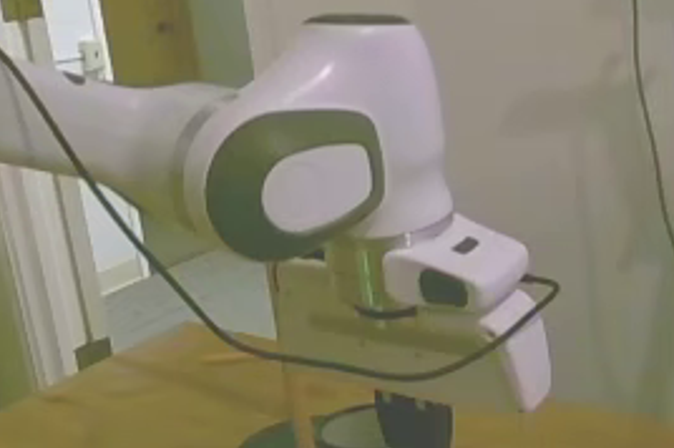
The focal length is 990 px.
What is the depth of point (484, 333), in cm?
60.3
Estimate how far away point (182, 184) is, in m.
0.56
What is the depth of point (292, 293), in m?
0.69
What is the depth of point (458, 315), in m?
0.60
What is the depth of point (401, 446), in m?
0.69
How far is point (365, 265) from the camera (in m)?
0.61
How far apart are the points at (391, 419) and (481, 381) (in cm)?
9.5
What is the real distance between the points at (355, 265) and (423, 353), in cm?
7.8
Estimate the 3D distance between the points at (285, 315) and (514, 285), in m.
0.18
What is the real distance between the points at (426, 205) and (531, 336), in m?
0.10
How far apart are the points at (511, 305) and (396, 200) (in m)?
0.10
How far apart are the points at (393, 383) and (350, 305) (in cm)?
6.0
